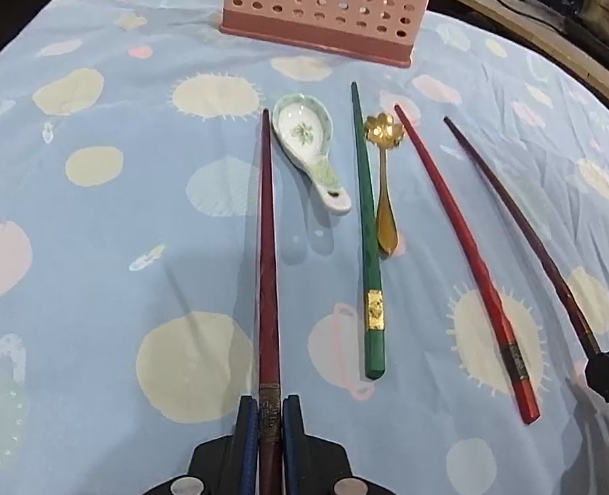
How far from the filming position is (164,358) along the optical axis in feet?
0.49

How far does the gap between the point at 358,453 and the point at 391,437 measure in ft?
0.05

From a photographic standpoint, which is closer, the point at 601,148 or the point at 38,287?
the point at 38,287

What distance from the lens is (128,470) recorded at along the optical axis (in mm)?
119

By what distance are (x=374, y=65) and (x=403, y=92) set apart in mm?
46

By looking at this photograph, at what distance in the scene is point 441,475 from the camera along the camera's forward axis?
140mm

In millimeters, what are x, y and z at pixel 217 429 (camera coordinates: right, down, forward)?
(-31, 65, 137)

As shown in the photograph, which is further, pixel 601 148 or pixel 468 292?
pixel 601 148

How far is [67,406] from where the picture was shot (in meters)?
0.13

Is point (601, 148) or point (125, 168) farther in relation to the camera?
point (601, 148)

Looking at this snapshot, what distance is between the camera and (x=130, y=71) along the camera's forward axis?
0.28m

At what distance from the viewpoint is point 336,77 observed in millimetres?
322

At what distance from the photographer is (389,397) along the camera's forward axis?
0.524 ft

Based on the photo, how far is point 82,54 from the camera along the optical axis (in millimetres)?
289

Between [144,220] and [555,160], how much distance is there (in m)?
0.33

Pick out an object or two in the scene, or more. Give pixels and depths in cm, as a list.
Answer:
- green chopstick [368, 239]: 20.9 cm
- red chopstick [488, 289]: 20.4 cm

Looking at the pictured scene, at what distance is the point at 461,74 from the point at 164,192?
33.3cm

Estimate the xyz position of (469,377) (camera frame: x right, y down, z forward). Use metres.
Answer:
(0.076, 0.057, 0.172)
